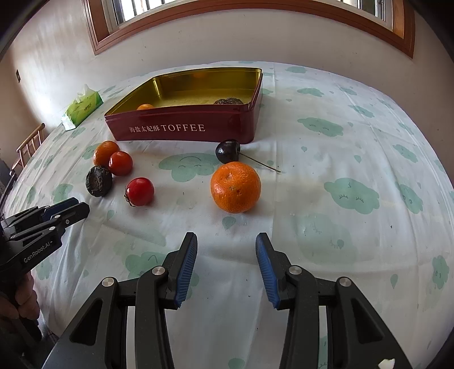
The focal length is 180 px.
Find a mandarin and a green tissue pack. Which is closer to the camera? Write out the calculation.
Mandarin: at (235, 185), depth ≈ 12.8 cm
Green tissue pack: at (88, 100), depth ≈ 36.1 cm
Comparison: 12.8 < 36.1
Closer: mandarin
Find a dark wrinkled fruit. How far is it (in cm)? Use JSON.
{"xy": [98, 181], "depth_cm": 16.4}
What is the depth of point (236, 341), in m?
0.088
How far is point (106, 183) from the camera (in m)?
0.170
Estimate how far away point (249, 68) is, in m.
0.263
